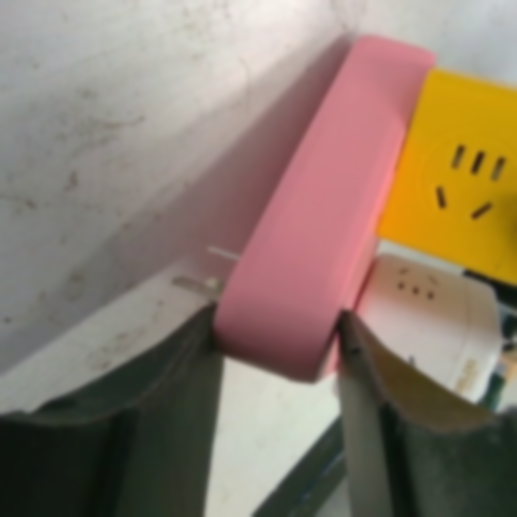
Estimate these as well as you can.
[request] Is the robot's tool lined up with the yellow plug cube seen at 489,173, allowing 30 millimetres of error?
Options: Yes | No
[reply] No
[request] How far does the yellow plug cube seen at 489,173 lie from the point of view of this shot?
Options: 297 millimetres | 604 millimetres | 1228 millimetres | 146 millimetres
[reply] 146 millimetres
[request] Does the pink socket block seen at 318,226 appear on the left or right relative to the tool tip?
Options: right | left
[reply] right
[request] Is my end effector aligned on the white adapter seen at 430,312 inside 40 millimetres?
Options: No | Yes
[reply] No
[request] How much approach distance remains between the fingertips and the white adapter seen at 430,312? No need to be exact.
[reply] 21 millimetres.
